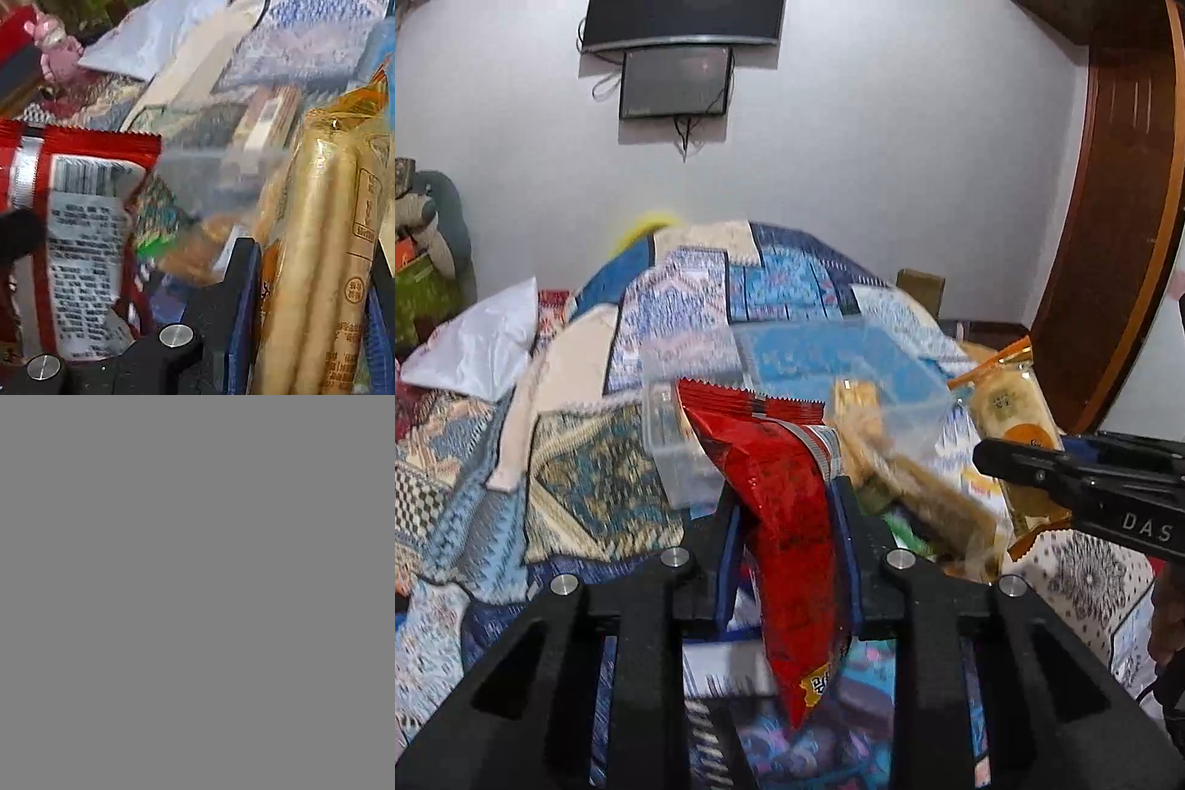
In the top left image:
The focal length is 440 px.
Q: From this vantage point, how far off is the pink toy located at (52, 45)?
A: Estimated at 1.084 m.
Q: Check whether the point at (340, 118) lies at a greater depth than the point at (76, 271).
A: nope
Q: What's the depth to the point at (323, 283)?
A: 0.085 m, roughly.
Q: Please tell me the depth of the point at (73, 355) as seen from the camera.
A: It's about 0.169 m away.
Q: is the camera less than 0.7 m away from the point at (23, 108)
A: nope
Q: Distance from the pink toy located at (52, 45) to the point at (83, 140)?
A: I get 1.039 m.
